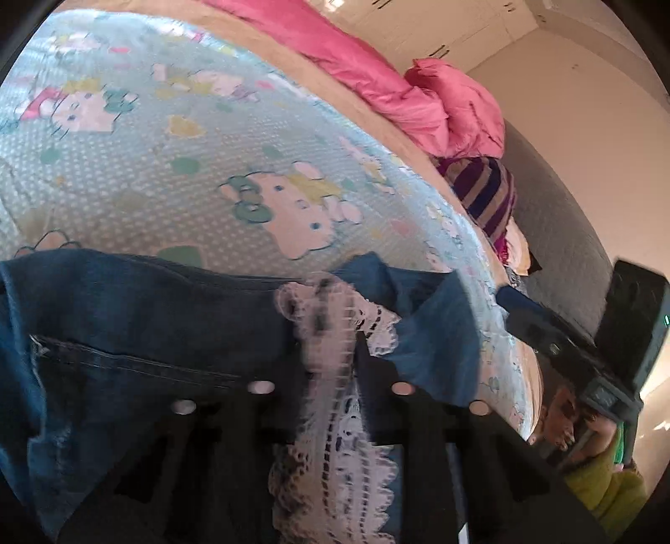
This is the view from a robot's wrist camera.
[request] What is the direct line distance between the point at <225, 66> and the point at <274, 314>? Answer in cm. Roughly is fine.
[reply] The distance is about 33 centimetres.
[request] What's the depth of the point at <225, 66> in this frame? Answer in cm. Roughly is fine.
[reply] 23 centimetres or so.
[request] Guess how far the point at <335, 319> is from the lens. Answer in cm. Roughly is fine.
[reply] 11 centimetres or so.
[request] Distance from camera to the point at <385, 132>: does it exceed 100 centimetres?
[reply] No
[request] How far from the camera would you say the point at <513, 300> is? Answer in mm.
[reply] 160 millimetres or so.
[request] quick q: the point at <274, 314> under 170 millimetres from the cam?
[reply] Yes
